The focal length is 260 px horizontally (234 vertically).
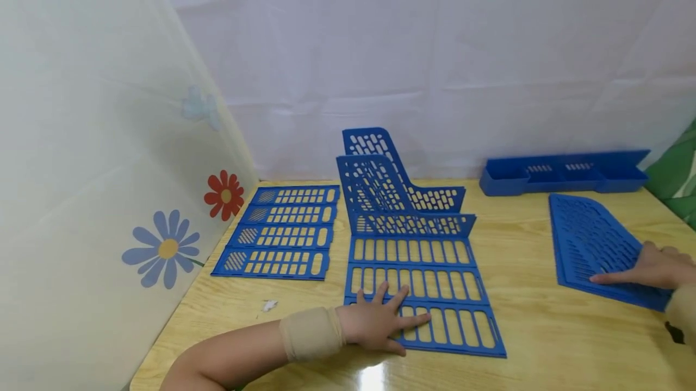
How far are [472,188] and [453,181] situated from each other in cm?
5.0

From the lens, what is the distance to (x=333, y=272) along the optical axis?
0.534m

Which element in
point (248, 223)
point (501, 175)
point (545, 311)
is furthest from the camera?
point (248, 223)

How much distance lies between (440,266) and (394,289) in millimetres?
106

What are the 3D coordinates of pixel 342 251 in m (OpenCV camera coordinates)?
(0.016, 0.136, 0.571)

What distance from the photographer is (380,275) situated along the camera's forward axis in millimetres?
513

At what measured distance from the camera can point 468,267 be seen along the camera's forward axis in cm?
49.4

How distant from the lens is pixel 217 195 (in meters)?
0.653

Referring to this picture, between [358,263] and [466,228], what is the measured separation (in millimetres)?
237

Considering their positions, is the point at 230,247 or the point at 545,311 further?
the point at 230,247

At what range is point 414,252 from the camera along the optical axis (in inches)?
21.33

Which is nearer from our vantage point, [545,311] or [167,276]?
[545,311]

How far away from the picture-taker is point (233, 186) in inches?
28.03

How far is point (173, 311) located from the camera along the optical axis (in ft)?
1.696

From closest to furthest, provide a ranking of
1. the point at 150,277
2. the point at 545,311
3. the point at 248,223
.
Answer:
the point at 545,311
the point at 150,277
the point at 248,223

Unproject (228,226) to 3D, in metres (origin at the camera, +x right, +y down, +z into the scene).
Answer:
(-0.286, 0.089, 0.685)

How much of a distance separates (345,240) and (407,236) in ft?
0.459

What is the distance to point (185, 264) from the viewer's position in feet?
1.831

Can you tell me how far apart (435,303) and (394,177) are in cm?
25.7

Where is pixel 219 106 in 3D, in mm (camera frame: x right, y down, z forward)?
(-292, -251, 645)

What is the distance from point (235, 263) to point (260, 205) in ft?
0.674

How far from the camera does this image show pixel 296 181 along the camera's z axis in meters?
0.789

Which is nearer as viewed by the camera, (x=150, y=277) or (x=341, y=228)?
(x=150, y=277)
